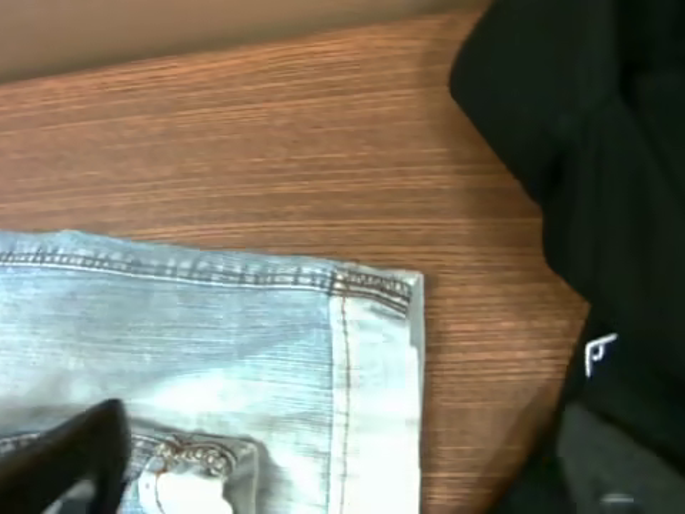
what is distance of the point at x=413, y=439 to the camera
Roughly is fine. about 174 mm
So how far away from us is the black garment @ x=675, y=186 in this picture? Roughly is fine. about 149 mm
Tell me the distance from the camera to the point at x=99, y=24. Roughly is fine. about 229 mm
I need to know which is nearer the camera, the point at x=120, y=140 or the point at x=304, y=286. the point at x=304, y=286
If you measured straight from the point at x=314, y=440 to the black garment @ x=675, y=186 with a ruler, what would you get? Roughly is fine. about 159 mm
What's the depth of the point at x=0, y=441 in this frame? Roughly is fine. about 195 mm
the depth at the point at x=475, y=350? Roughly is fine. about 184 mm
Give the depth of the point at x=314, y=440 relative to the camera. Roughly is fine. about 183 mm
